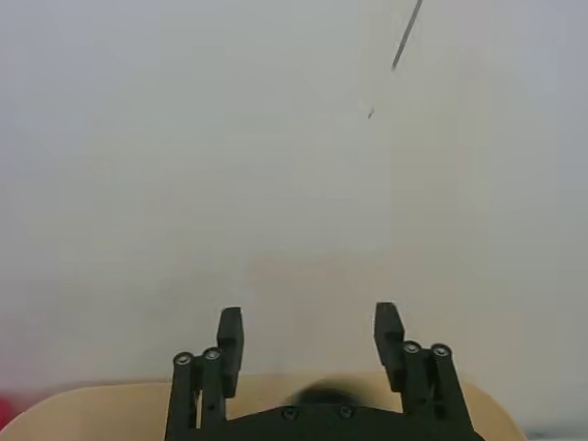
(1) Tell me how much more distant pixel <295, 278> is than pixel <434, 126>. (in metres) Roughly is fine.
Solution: Approximately 0.05m
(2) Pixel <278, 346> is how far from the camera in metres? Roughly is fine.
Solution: Approximately 0.28m
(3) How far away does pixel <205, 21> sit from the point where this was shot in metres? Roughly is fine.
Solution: Approximately 0.18m
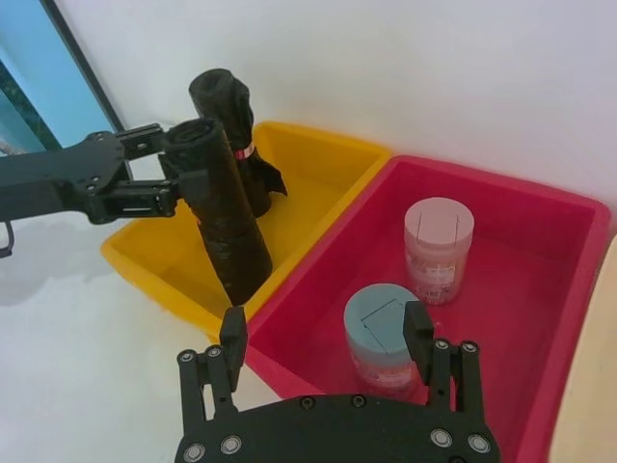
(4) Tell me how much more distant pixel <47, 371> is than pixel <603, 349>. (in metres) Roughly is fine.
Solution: Approximately 0.07m
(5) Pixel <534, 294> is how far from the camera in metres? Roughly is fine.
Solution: Approximately 0.31m
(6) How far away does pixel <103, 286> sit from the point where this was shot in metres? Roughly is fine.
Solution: Approximately 0.41m
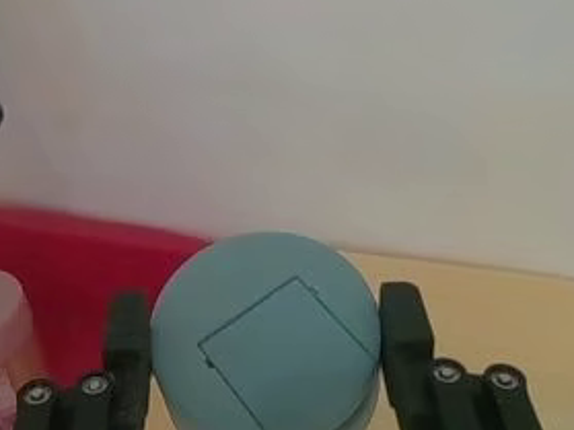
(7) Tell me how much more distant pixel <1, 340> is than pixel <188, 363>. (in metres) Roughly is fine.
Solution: Approximately 0.21m
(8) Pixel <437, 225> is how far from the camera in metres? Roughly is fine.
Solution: Approximately 0.37m
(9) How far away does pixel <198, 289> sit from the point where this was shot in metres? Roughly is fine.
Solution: Approximately 0.17m
